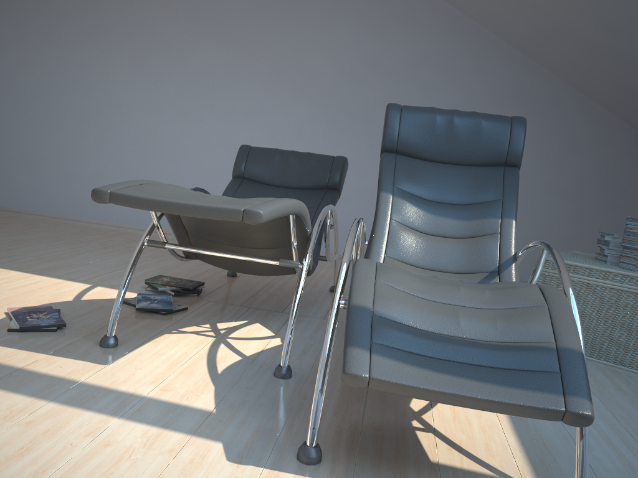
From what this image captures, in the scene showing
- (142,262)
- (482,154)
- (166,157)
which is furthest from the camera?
(166,157)

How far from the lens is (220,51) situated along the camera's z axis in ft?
17.8

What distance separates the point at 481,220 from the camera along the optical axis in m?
2.66

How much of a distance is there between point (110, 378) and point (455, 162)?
1.94 meters

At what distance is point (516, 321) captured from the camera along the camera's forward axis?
5.38ft

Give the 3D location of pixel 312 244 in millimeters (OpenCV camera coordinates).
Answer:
(-30, 24, 2510)

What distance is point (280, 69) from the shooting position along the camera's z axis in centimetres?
537

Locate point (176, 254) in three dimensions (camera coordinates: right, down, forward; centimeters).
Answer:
(-71, 8, 276)

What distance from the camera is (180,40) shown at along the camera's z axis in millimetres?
5481

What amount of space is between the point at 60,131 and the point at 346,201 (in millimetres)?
3096

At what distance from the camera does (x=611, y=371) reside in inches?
112

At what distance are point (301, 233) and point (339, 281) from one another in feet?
2.34

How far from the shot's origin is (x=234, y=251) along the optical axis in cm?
274

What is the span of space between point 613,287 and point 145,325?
242cm

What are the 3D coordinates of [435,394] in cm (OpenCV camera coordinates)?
(29, 39, 139)

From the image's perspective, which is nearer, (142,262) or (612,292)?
(612,292)

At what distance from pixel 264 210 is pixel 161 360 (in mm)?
849

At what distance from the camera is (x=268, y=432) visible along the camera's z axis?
5.77 ft

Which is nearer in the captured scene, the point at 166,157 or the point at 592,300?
the point at 592,300

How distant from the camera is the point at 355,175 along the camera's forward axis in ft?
17.6

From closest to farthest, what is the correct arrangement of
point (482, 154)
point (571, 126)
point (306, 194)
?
point (482, 154)
point (306, 194)
point (571, 126)

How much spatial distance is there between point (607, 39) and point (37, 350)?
3.86m
